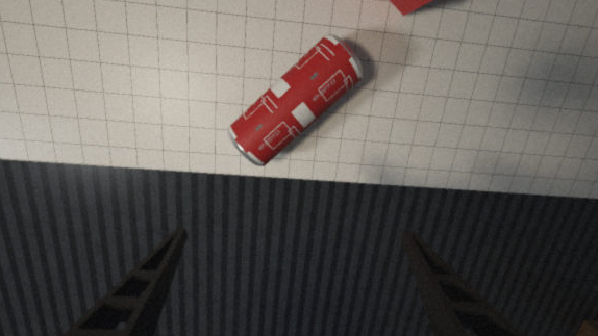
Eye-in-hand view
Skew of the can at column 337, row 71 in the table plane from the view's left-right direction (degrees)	41°
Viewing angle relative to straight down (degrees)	17°
